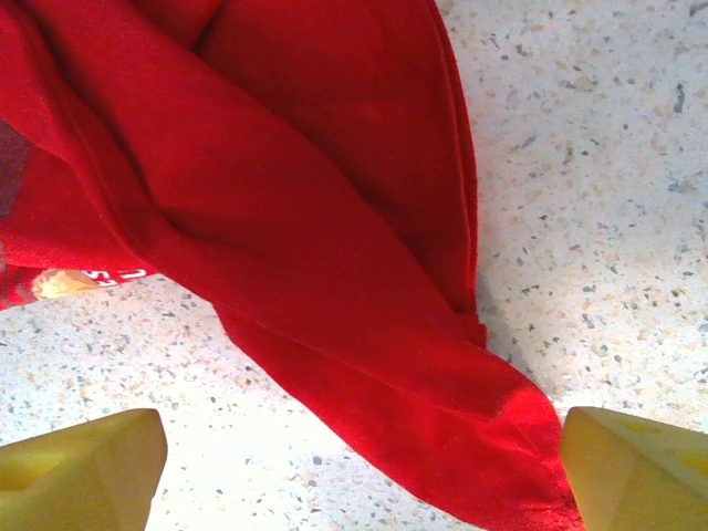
* **tool tip to the cloth near (267, 154):** 0.082 m
